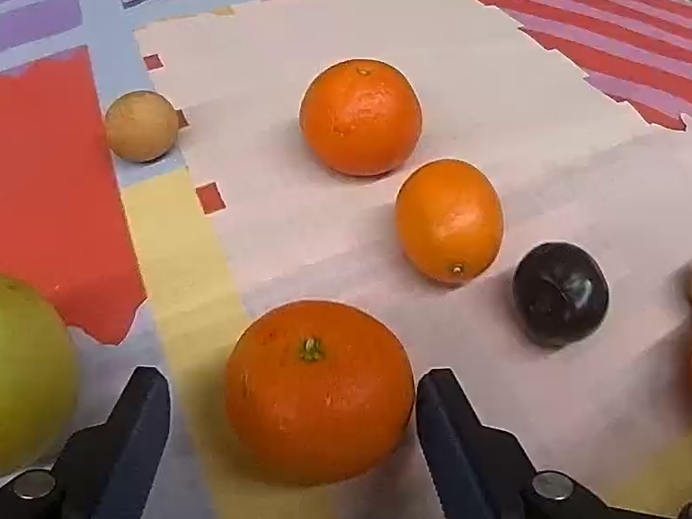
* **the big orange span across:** 4 cm.
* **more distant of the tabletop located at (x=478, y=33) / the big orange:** The tabletop.
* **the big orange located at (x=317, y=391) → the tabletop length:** 22 cm.
